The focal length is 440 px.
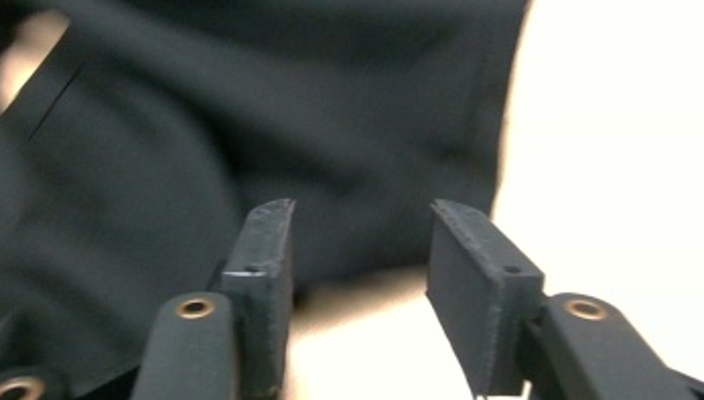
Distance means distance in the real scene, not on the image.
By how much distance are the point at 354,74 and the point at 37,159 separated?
0.157 metres

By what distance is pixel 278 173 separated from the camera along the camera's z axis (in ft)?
0.652

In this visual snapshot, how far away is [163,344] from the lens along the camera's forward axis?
0.192ft

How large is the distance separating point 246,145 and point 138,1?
0.102m

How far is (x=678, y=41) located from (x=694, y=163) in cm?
7.6

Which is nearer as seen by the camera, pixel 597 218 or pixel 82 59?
pixel 597 218

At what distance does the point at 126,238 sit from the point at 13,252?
0.151 ft

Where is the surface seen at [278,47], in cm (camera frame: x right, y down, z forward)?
(-3.7, -7.7, 22.2)

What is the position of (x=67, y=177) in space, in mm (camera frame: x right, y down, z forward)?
(-132, -10, 195)

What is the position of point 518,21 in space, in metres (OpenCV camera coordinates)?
(0.083, -0.090, 0.228)

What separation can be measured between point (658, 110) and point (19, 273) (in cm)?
27.9

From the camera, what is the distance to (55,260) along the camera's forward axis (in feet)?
0.571

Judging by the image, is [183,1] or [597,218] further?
[183,1]

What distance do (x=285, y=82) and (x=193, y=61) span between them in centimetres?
4.6

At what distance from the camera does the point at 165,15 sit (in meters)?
0.224

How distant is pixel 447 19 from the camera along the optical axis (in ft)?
0.740

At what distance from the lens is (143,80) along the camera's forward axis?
215 mm

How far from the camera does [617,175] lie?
0.182 meters

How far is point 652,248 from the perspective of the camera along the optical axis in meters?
0.163

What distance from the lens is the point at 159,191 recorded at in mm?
192
